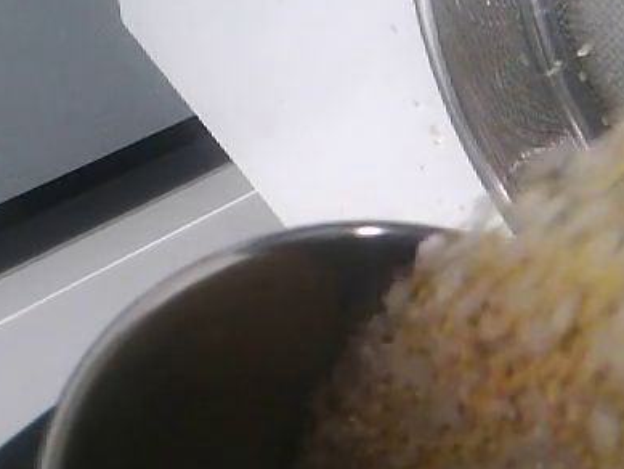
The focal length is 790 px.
Depth of the point at (148,179) from the viewer? Report lengths in cm. A rough figure will do. Say it as you would aloud. Answer: one hundred sixteen centimetres
please estimate depth for the point at (544,429)
Report lengths in cm. A rough figure will do. Say it as you would aloud. Answer: nine centimetres
Please report the distance between the lens and the point at (363,169). Report lengths in cm. A rough figure will do. Say it as you would aloud. Answer: forty-four centimetres
